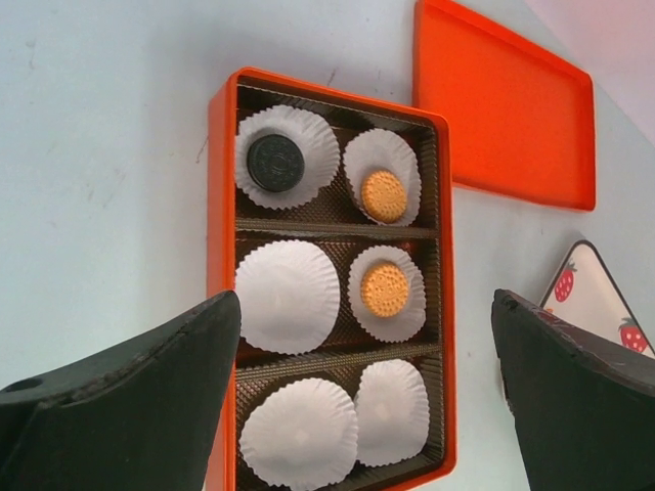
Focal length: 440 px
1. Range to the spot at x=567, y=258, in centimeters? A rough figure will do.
About 54cm.
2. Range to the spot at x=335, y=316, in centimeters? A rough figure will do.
About 37cm.
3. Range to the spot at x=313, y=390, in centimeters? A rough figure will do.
About 36cm.
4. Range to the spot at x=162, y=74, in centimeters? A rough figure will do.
About 33cm.
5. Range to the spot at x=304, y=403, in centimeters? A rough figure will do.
About 36cm.
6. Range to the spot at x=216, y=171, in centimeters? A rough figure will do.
About 32cm.
